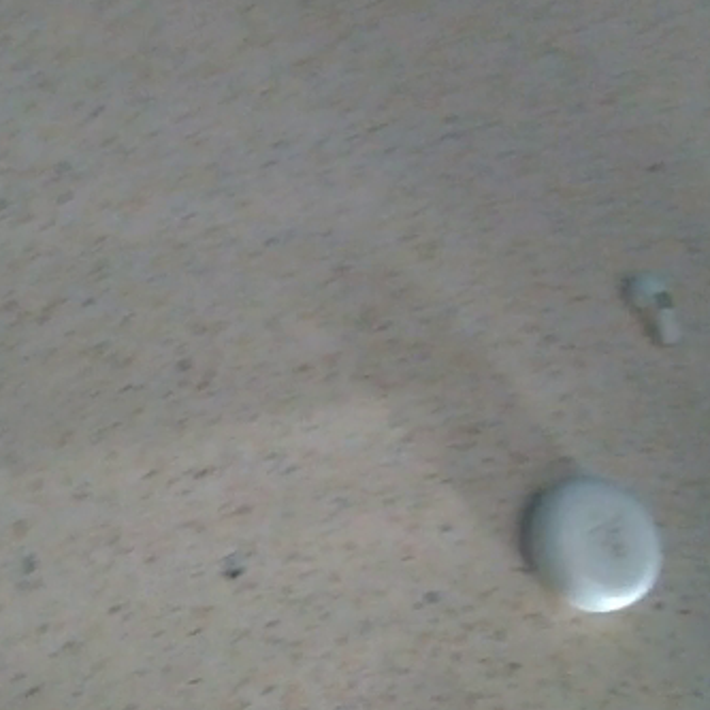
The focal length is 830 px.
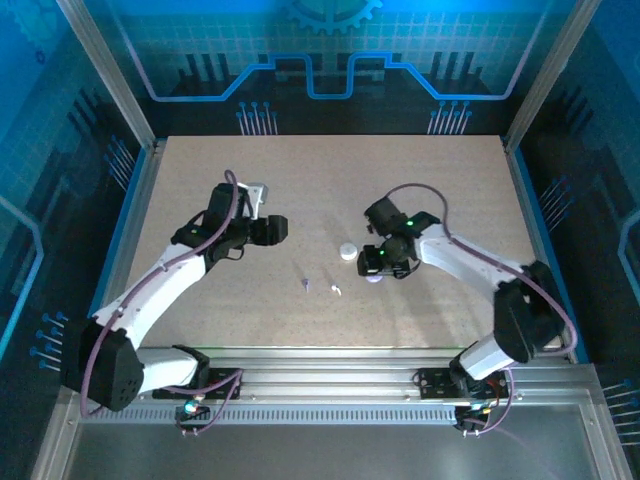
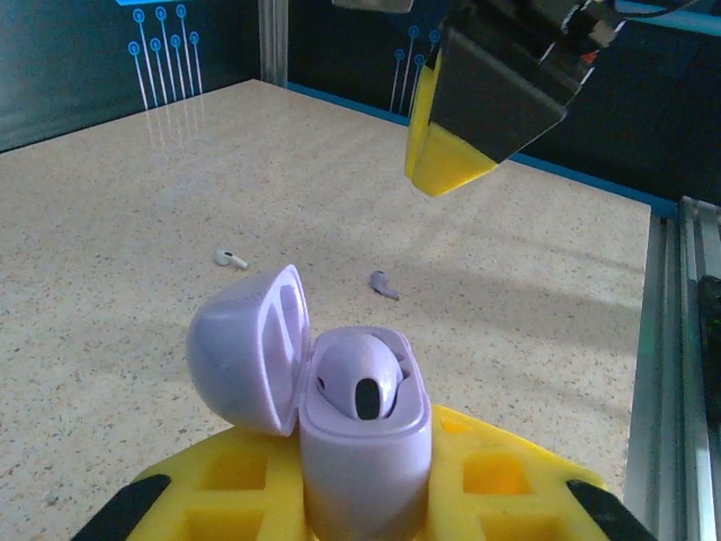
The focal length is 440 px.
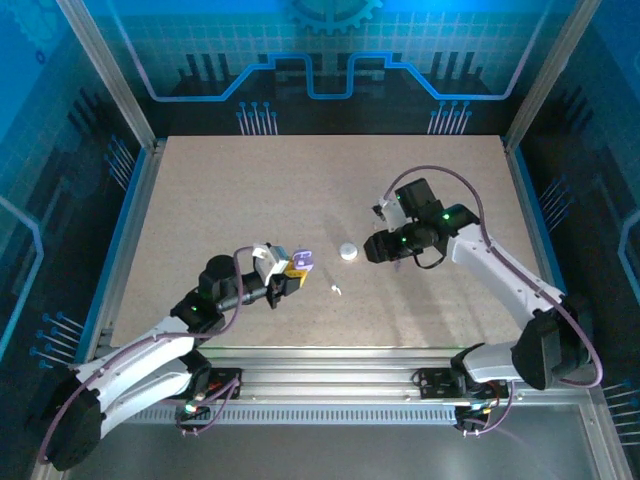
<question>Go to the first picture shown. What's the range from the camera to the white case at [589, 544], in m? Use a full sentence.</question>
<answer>The white case at [589, 544] is at a depth of 0.292 m.</answer>
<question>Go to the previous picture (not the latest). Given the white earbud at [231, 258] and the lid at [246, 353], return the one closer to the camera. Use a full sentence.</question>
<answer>Of the white earbud at [231, 258] and the lid at [246, 353], nearest the camera position is the lid.</answer>
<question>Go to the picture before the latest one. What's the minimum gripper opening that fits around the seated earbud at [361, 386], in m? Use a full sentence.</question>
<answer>The real width of the seated earbud at [361, 386] is roughly 0.013 m.</answer>
